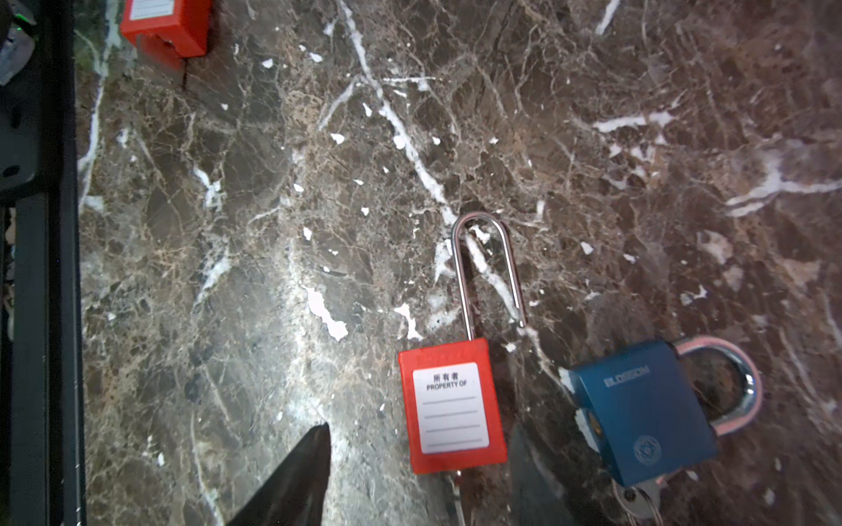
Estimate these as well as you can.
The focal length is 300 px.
Suppose this picture is shown in an ordinary, unmirrored preview. Does the thin metal shackle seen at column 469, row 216 appear on the right or left side of the padlock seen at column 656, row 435?
left
Which is nearer the right edge of the frame, the padlock or the thin metal shackle?
the padlock
